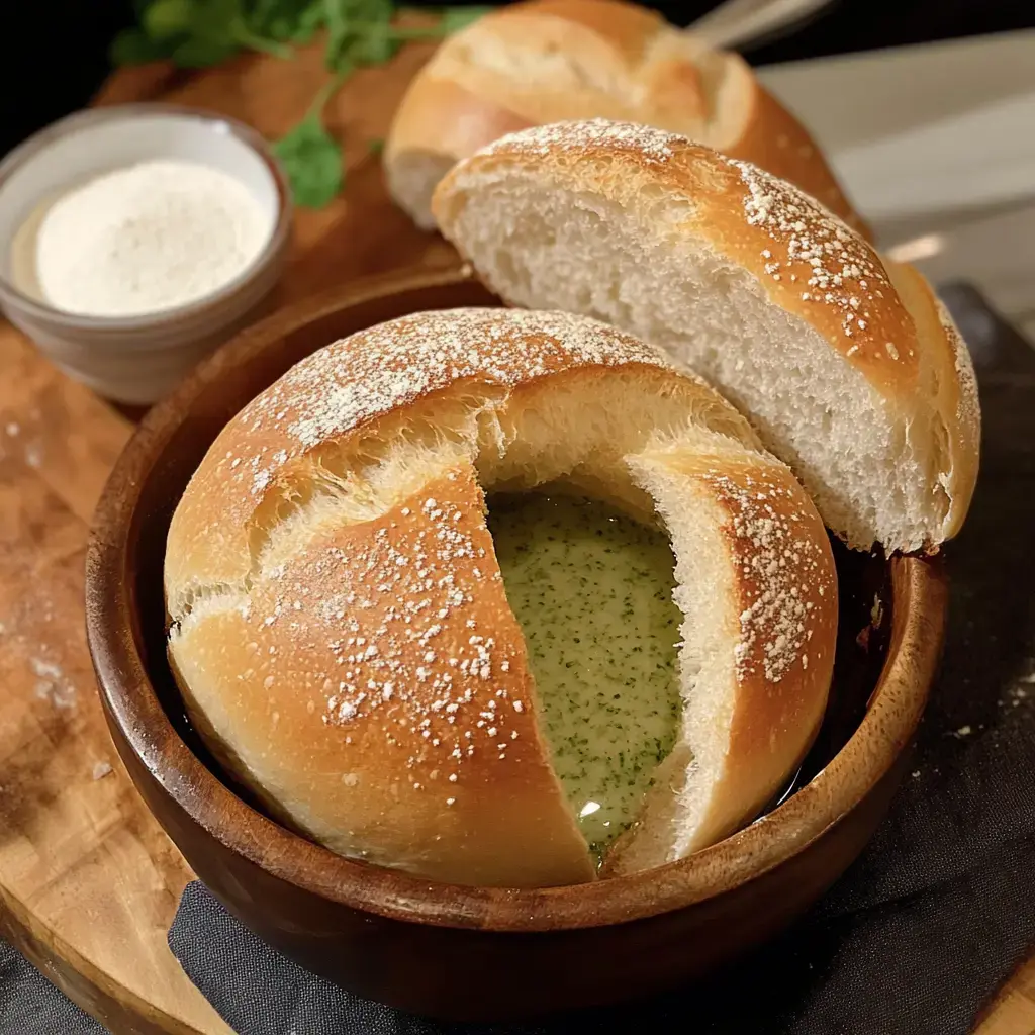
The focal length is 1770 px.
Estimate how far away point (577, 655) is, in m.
0.377
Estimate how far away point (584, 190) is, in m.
0.386
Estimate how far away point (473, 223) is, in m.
0.422
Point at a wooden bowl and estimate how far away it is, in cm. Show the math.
Location: (453, 919)
Edges: (86, 602), (825, 888)
Apparent span = sqrt((825 - 86)**2 + (888 - 602)**2) = 792 px
Physical span ~ 15.5 cm
Depth = focal length * physical span / apparent span = 1770 * 15.5 / 792 = 34.6 cm
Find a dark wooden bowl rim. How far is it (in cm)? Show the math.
Location: (402, 886)
Edges: (92, 626), (844, 812)
Apparent span = sqrt((844 - 92)**2 + (812 - 626)**2) = 775 px
Physical span ~ 15.2 cm
Depth = focal length * physical span / apparent span = 1770 * 15.2 / 775 = 34.7 cm
